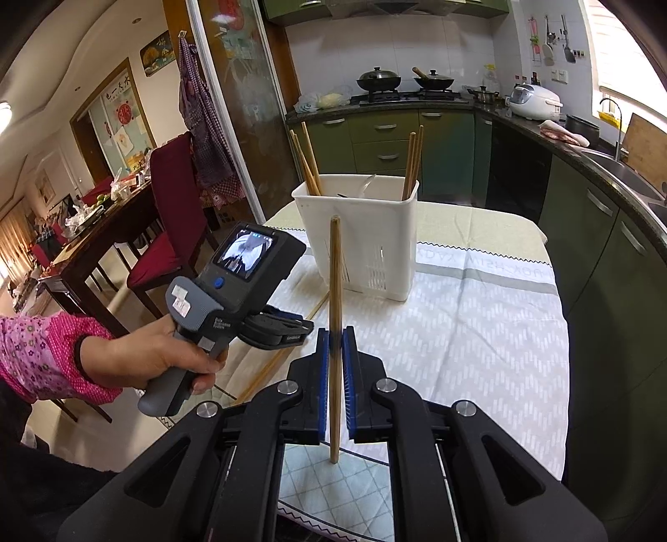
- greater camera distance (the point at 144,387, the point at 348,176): point at 348,176
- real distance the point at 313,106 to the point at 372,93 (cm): 44.2
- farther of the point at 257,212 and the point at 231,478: point at 257,212
